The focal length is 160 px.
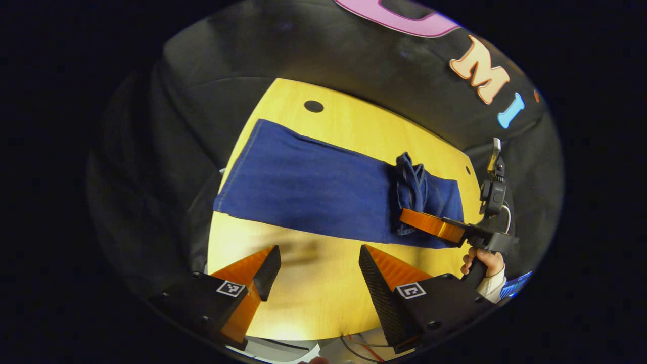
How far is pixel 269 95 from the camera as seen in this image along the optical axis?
0.365 meters

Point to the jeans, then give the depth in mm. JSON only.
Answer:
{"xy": [313, 187], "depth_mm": 288}

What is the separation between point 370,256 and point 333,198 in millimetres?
178

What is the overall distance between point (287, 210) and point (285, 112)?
10.56 inches

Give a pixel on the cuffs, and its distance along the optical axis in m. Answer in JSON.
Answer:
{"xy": [238, 172], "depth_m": 0.256}

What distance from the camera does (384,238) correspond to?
0.289m

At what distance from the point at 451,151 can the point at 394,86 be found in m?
0.445

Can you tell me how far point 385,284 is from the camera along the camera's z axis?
0.249 feet

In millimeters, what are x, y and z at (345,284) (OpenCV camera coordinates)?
(40, 199, 232)

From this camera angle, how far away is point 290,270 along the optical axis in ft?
0.721

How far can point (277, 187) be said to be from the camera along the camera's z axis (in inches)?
10.55

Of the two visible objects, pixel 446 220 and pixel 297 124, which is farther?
pixel 297 124

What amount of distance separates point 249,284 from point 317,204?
20.9 centimetres

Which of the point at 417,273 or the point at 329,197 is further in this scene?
the point at 329,197

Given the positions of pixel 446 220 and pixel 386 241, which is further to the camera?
pixel 386 241

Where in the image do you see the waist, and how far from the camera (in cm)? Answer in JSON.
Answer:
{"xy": [410, 187], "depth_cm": 28.2}

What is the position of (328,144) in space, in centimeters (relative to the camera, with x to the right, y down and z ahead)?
(1.2, -9.8, 33.3)

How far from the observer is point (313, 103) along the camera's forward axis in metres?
0.399

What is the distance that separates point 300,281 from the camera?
21.6 cm

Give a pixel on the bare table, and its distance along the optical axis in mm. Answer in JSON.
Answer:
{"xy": [313, 303], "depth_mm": 202}

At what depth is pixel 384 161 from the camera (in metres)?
0.376
